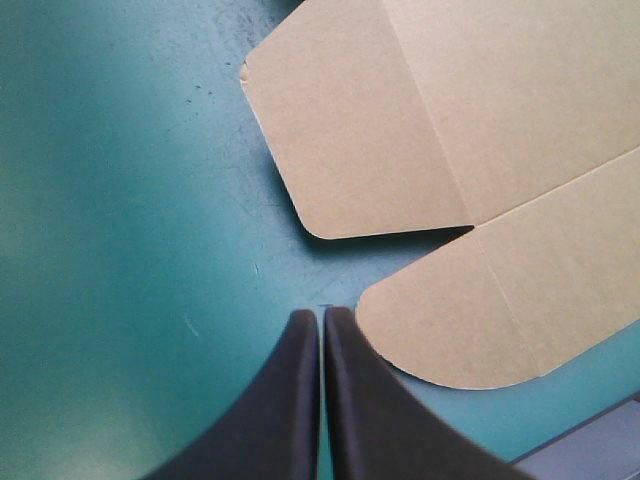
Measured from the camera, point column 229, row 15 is 39.8 cm away.
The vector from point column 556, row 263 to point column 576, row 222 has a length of 2.8 cm.
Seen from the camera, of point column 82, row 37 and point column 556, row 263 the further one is point column 82, row 37.
